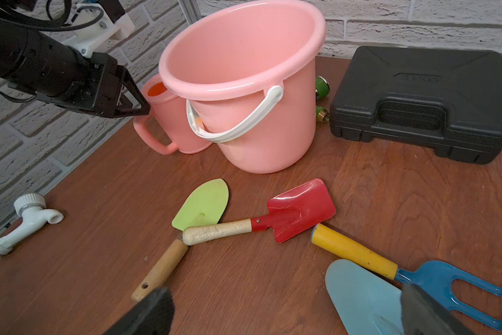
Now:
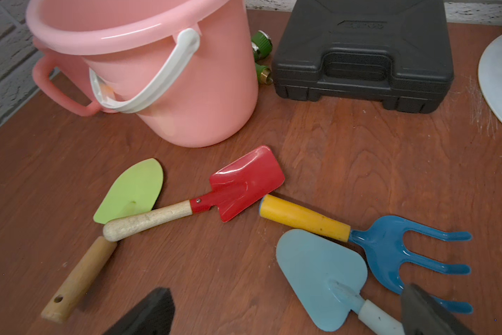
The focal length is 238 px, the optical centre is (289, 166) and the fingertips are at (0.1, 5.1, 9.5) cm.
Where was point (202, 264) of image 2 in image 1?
[256, 278]
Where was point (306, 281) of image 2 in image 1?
[352, 310]
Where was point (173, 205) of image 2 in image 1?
[237, 221]
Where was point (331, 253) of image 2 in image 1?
[377, 288]
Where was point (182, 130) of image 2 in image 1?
[248, 157]
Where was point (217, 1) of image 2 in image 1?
[300, 64]
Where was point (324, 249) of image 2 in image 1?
[370, 283]
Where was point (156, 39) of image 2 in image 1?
[250, 92]
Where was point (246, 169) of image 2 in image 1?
[300, 197]
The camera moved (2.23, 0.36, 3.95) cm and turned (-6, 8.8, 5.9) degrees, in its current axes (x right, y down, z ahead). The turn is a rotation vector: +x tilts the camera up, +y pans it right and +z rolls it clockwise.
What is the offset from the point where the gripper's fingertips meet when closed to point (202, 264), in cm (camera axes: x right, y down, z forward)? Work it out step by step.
Same point in image 1: (256, 278)
Lens distortion: small
Corrected for the turn = (256, 278) rotated by (6, -8.8, -5.9) degrees = (230, 256)
Disparity in x = 230 − 202 = 28 px
Pixels from centre = 230 − 289 = -59 px
Depth = (focal length × move right − pixels from centre × move ahead) ÷ disparity = (238 × 2.23 − (-59) × 3.95) ÷ 28 = (530.74 − (-233.05)) ÷ 28 = 763.79 ÷ 28 = 27.3 cm
Right of the camera ≈ -9.9 cm
Down from the camera ≈ 10.6 cm
Offset = (right, down, depth) − fingertips = (-9.9, 10.6, 27.3) − (0.1, 5.1, 9.5) = (-10.0, 5.5, 17.8) cm
Between the fingers? no
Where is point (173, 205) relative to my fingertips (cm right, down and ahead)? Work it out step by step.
Same point in image 1: (237, 221)
Lens distortion: small
Corrected for the turn = (237, 221) rotated by (6, -8.8, -5.9) degrees = (203, 204)
Disparity in x = 203 − 173 = 30 px
Pixels from centre = 203 − 289 = -86 px
Depth = (focal length × move right − pixels from centre × move ahead) ÷ disparity = (238 × 2.23 − (-86) × 3.95) ÷ 30 = (530.74 − (-339.7)) ÷ 30 = 870.44 ÷ 30 = 29.0 cm
Right of the camera ≈ -14.0 cm
Down from the camera ≈ 4.5 cm
Offset = (right, down, depth) − fingertips = (-14.0, 4.5, 29.0) − (0.1, 5.1, 9.5) = (-14.1, -0.6, 19.5) cm
Between the fingers? no
